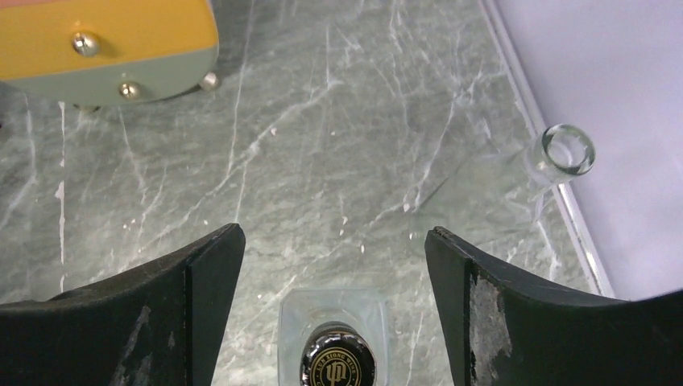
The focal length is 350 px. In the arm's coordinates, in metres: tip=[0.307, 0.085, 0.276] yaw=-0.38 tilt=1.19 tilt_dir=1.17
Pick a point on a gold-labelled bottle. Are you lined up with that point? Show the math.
Gold-labelled bottle: pixel (337, 358)
Where the gripper would land if it went straight down: (332, 280)
Error right in the picture ~ 0.002 m
Error up in the picture ~ -0.046 m
Picture right, in the arm's axes = (cos(yaw), sin(yaw)) = (cos(-0.38), sin(-0.38)) = (0.929, -0.371)
Picture up, in the arm's axes = (-sin(yaw), cos(yaw)) = (0.371, 0.929)
Move = error right * picture right + error up * picture up = 0.002 * (0.929, -0.371) + (-0.046) * (0.371, 0.929) = (-0.015, -0.043) m
Target = tip + move = (0.307, 0.085) + (-0.015, -0.043) = (0.292, 0.042) m
Length of the move = sqrt((-0.015)**2 + (-0.043)**2) = 0.046 m
Lined up (within 0.02 m)? 0.046 >= 0.02, so no
